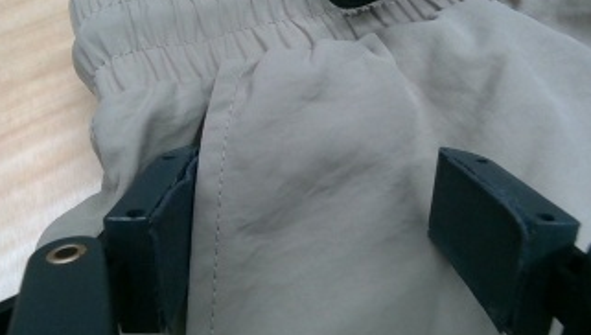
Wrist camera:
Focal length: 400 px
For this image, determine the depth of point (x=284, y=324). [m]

Somewhere near 0.084 m.

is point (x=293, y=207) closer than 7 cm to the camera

No.

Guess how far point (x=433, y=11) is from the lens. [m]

Roughly 0.150 m from the viewpoint.

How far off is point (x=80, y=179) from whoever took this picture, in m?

It's about 0.107 m away.

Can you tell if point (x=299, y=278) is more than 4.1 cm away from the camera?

Yes.

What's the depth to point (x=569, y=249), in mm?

Looks like 67 mm.

